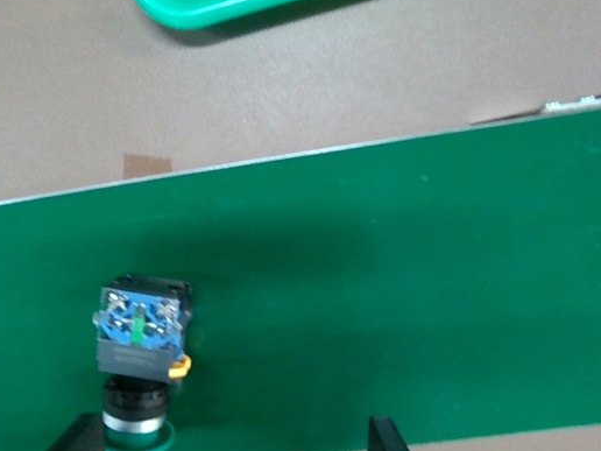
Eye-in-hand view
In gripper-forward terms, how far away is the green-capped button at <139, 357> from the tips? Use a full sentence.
In the pointing direction, the distance still to close between the jaws and the green-capped button at <139, 357> is 21 mm.
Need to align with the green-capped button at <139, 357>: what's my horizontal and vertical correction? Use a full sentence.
The lateral and vertical move bringing the gripper in line with the green-capped button at <139, 357> is 42 mm left and 20 mm up.
